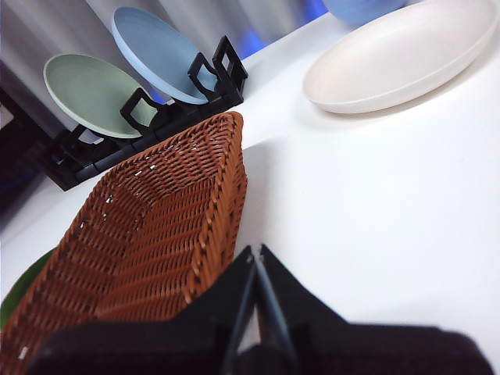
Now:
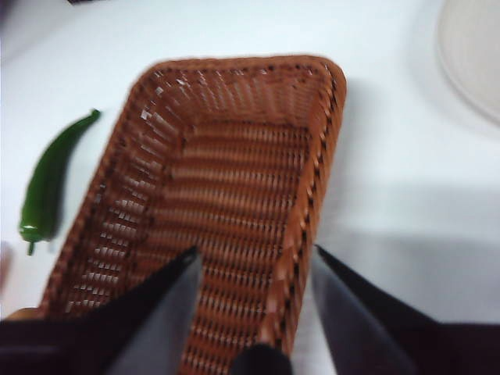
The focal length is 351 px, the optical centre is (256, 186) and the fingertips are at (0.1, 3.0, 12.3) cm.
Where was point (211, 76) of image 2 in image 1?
[156, 157]
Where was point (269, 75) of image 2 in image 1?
[194, 138]
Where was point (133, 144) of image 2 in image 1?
[97, 219]
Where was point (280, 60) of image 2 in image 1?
[199, 123]
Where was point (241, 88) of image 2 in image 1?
[178, 159]
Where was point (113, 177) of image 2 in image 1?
[77, 242]
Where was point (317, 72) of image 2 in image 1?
[224, 119]
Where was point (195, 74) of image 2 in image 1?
[145, 160]
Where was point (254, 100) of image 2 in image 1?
[189, 165]
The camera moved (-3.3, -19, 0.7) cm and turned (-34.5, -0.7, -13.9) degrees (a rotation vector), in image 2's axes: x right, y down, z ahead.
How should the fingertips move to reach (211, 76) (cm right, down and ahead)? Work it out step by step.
Same point in image 1: (156, 157)
Lens distortion: small
Corrected for the turn = (156, 157) rotated by (34.5, 0.7, 13.9) degrees = (175, -132)
Parallax in y = -132 - 76 = -208 px
Pixels from centre = -132 - 186 = -318 px
Depth = (focal length * move down - pixels from centre * move ahead) / parallax = (351 * (-19) - (-318) * 0.7) / (-208) = (-6669 - (-222.6)) / (-208) = -6446.4 / (-208) = 31.0 cm
Right of the camera = (x - centre x) * depth / focal length = (211 - 256) * 31.0 / 351 = -4.0 cm
Down from the camera = (y - centre y) * depth / focal length = (76 - 186) * 31.0 / 351 = -9.7 cm
From the fingertips = (right, down, depth) - fingertips = (-4.0, -9.7, 31.0) - (0.1, 3.0, 12.3) = (-4.1, -12.7, 18.7) cm
Between the fingers? no
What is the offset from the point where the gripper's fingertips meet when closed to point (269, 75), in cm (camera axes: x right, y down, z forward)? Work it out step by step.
Same point in image 1: (194, 138)
Lens distortion: small
Corrected for the turn = (194, 138) rotated by (34.5, 0.7, 13.9) degrees = (228, -151)
Parallax in y = -151 - 75 = -226 px
Pixels from centre = -151 - 186 = -337 px
Depth = (focal length * move down - pixels from centre * move ahead) / parallax = (351 * (-19) - (-337) * 0.7) / (-226) = (-6669 - (-235.9)) / (-226) = -6433.1 / (-226) = 28.5 cm
Right of the camera = (x - centre x) * depth / focal length = (269 - 256) * 28.5 / 351 = 1.1 cm
Down from the camera = (y - centre y) * depth / focal length = (75 - 186) * 28.5 / 351 = -9.0 cm
From the fingertips = (right, down, depth) - fingertips = (1.1, -9.0, 28.5) - (0.1, 3.0, 12.3) = (1.0, -12.0, 16.2) cm
Between the fingers? no
